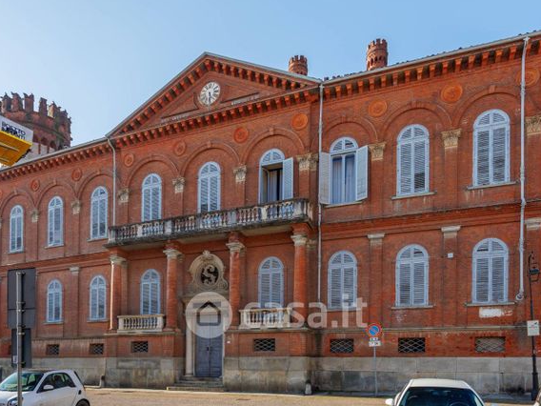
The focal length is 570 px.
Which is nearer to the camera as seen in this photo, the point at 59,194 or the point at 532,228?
the point at 532,228

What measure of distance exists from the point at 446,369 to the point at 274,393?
6.91 metres

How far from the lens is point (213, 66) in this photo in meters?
28.4

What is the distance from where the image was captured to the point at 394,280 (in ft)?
75.7

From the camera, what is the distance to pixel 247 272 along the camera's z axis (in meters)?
26.1

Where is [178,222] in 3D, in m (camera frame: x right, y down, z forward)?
(-4.36, 0.93, 27.02)

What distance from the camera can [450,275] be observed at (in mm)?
22005

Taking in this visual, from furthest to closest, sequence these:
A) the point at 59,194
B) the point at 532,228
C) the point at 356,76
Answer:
the point at 59,194, the point at 356,76, the point at 532,228

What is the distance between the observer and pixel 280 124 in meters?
26.2

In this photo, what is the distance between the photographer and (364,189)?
23.9 metres

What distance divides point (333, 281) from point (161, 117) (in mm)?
12928

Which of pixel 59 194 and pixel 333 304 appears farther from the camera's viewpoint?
pixel 59 194

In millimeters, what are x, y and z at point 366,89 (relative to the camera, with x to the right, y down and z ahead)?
(4128, -4907, 24452)

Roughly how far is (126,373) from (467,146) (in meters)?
18.8

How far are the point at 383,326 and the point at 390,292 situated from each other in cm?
141

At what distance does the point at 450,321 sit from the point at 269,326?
24.0ft

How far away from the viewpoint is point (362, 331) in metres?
23.1

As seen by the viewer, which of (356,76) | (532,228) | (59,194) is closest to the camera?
(532,228)

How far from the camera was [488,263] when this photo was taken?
21.4 m

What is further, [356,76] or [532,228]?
[356,76]

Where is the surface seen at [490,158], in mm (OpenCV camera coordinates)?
(8470, -1708, 21829)

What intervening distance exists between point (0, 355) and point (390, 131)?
88.8ft

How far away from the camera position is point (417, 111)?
2343 centimetres
